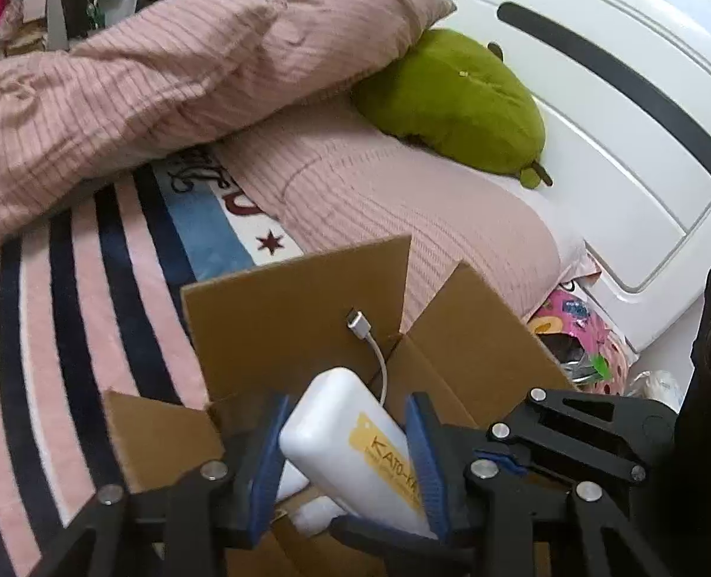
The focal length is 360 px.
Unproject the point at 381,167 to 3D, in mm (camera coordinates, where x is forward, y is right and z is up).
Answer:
(460, 35, 161)

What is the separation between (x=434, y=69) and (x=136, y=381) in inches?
21.48

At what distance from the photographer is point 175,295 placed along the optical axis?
322mm

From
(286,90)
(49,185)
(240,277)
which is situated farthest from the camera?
(286,90)

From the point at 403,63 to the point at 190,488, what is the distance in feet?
1.888

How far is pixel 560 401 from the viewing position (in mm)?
127

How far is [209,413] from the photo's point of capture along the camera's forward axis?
16.8cm

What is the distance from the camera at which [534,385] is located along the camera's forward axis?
0.568ft

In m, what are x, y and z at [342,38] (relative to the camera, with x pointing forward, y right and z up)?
(0.377, -0.015, 0.318)

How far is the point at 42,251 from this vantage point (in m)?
0.291

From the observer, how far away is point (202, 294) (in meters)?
0.141

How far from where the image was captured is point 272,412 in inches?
3.94

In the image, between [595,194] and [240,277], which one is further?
[595,194]

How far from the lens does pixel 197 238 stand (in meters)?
0.379

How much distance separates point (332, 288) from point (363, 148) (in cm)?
35.9

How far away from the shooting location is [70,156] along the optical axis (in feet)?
0.864

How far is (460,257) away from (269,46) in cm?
34.6

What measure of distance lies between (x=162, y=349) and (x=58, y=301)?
0.131m

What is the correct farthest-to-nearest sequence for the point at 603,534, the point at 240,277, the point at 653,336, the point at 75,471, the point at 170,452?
the point at 653,336 > the point at 75,471 > the point at 240,277 > the point at 170,452 > the point at 603,534

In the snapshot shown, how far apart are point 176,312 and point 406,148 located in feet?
1.351

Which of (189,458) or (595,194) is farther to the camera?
(595,194)

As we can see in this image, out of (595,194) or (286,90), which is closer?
(286,90)

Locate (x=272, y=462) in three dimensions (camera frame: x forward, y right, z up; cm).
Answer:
(8.4, -2.1, -4.5)
